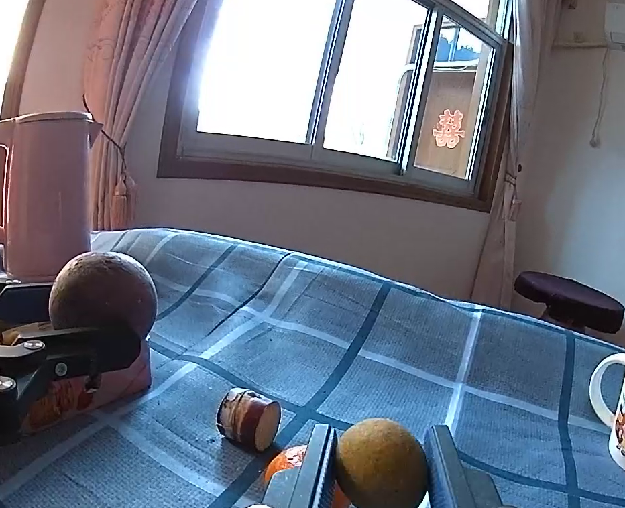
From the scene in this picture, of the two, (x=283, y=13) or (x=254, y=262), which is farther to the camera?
(x=283, y=13)

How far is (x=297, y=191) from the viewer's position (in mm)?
1538

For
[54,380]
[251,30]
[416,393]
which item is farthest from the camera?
[251,30]

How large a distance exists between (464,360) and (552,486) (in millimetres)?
158

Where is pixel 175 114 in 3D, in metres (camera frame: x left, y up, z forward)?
(0.441, 0.451, 1.211)

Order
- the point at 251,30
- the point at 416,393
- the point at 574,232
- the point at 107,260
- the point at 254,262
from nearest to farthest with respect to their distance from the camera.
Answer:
1. the point at 107,260
2. the point at 416,393
3. the point at 254,262
4. the point at 251,30
5. the point at 574,232

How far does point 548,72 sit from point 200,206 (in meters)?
2.270

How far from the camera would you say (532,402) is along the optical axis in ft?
1.030

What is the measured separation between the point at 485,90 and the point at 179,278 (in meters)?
2.187

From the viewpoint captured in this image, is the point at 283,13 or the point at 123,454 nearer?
the point at 123,454

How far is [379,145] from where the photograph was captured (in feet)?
6.085

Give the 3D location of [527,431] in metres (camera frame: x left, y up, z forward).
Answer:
(-0.175, -0.142, 0.280)

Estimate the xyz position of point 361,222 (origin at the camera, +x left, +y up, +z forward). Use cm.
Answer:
(-20.8, 13.5, 175.6)

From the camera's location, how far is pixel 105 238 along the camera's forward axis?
61.5cm

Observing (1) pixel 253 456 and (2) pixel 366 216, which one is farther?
(2) pixel 366 216

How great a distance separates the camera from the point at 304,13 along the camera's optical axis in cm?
143.7

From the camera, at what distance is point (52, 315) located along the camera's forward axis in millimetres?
150

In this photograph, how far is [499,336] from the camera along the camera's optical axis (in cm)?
36.7

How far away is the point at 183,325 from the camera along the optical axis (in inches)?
15.80

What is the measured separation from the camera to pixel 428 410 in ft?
0.986

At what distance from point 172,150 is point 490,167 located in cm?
173.1

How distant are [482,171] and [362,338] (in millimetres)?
2099

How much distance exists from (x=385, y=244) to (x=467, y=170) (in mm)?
770
